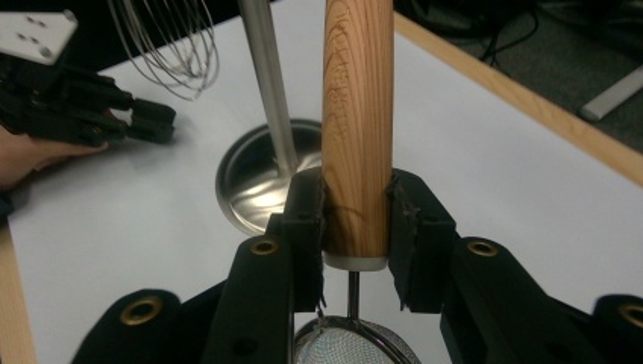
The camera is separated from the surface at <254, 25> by 7.8 inches.
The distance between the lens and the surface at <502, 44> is 56.6 inches.
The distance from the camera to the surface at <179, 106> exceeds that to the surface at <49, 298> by 4.7 inches.
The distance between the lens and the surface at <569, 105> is 47.9 inches.
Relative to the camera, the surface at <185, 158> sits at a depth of 13.7 inches.
